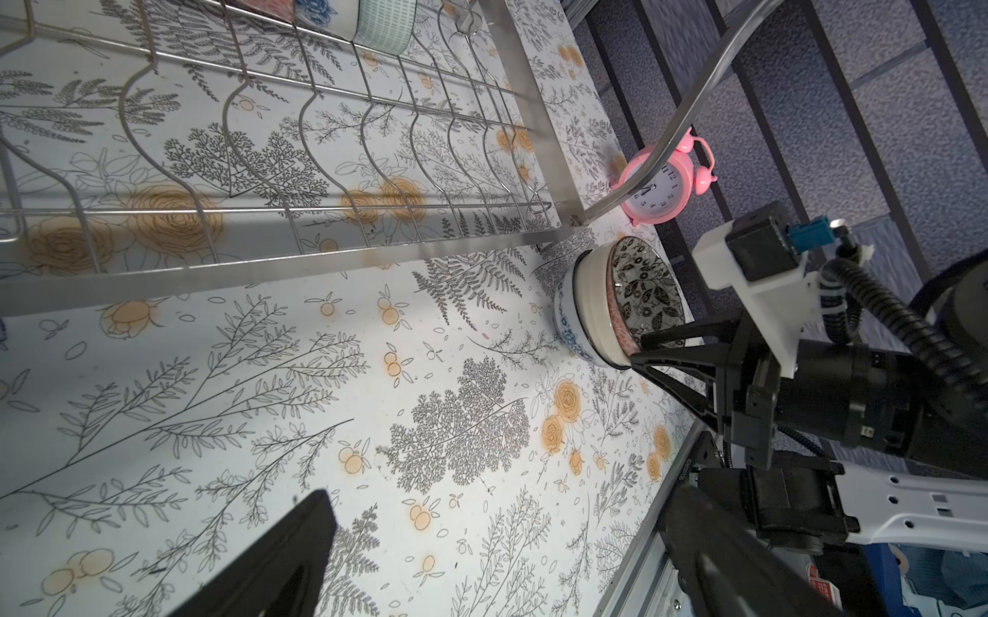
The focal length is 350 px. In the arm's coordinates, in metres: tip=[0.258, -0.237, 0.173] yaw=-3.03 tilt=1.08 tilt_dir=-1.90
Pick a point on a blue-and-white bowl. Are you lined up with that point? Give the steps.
Blue-and-white bowl: at (571, 330)
Spot straight below the gripper: (334, 495)
Gap right in the picture ≈ 0.175 m
Gap up in the picture ≈ 0.127 m
Picture right, in the arm's axes = (cos(yaw), sin(yaw)) = (cos(-3.03), sin(-3.03)) = (-0.994, -0.111)
Picture up, in the arm's axes = (-sin(yaw), cos(yaw)) = (0.111, -0.994)
Move = gap right × picture right + gap up × picture up = 0.175 × (-0.994, -0.111) + 0.127 × (0.111, -0.994) = (-0.160, -0.146) m
Target = tip + move = (0.258, -0.237) + (-0.160, -0.146) = (0.098, -0.383) m
Distance to move = √((-0.160)² + (-0.146)²) = 0.217 m
Lined up (within 0.02 m)? 0.217 ≥ 0.02, so no
